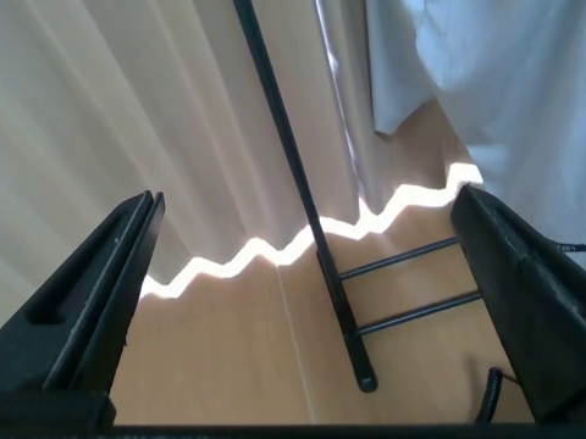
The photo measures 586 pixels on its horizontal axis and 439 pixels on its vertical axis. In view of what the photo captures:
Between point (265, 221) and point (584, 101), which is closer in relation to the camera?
point (584, 101)

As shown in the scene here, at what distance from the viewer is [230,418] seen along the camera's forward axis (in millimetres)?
866

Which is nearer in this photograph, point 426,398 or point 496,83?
point 496,83

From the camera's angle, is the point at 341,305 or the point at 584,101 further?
the point at 341,305

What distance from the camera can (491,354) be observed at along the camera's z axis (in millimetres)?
817

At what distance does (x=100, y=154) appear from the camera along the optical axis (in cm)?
82.9

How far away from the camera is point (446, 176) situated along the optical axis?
3.465ft

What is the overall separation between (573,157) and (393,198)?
661 millimetres

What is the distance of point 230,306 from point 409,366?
0.47m

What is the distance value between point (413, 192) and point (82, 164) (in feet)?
2.77

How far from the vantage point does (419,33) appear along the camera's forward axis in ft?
1.92

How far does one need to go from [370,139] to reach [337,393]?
0.58 m

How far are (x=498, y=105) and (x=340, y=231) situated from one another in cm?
61.0

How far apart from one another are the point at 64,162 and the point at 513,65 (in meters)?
0.82

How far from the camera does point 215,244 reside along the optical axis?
3.502 feet

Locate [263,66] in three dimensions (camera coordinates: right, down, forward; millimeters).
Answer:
(-37, -186, 481)

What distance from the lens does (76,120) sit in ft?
2.53

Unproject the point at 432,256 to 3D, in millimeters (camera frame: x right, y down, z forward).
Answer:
(344, 92, 1000)

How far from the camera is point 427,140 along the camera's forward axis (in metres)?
0.99

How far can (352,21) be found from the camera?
29.92 inches

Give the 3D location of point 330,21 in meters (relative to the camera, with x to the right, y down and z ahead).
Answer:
(0.068, -0.370, 0.742)
